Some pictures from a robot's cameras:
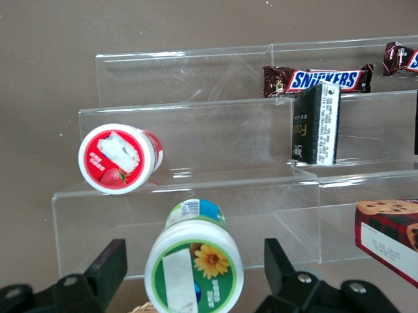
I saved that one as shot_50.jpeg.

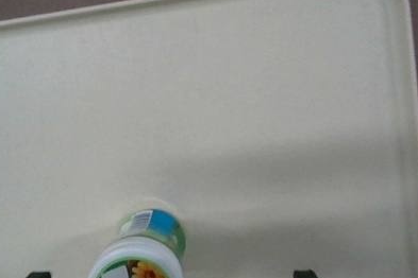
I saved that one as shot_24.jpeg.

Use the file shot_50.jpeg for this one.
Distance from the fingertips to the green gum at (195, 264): 0.9 inches.
